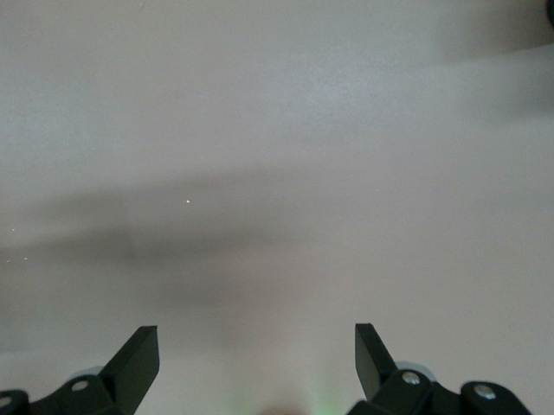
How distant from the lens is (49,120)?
527 mm

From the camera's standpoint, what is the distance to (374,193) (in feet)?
1.785

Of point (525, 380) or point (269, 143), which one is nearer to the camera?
point (269, 143)

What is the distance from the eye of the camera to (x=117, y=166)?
54.3 centimetres

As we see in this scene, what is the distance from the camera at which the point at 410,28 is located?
0.483m

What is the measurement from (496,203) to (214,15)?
0.531 metres

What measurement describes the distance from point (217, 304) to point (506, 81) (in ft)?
1.930

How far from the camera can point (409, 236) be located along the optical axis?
0.560 m

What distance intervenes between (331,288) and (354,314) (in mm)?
67

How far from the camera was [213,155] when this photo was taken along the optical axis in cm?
53.5

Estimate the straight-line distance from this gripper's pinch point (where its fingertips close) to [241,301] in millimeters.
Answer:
449

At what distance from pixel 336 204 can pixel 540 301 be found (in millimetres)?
406

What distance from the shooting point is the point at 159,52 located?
1.637 feet

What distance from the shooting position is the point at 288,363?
0.625m

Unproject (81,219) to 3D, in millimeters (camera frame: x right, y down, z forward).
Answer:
(-336, 18, 566)

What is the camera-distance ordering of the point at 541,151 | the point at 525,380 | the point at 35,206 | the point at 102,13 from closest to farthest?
1. the point at 102,13
2. the point at 541,151
3. the point at 35,206
4. the point at 525,380

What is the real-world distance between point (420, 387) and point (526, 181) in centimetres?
56.9

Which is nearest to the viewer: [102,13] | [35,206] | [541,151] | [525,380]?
[102,13]

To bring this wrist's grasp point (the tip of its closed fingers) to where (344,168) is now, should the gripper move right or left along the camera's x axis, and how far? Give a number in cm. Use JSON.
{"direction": "right", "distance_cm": 11.4}

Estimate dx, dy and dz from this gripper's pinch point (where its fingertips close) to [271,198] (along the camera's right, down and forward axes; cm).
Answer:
(-0.2, -7.7, 38.6)

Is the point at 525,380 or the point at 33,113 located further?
the point at 525,380

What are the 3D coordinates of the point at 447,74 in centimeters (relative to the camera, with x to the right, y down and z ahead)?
(25.3, -20.1, 49.7)

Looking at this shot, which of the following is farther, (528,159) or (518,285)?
(518,285)

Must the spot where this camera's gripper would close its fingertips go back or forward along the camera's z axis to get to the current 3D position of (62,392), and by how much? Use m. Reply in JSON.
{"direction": "back", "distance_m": 0.064}

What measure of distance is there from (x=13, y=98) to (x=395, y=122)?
1.956ft

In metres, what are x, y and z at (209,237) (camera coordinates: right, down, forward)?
(-0.119, 0.048, 0.569)

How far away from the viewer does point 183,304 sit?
600mm
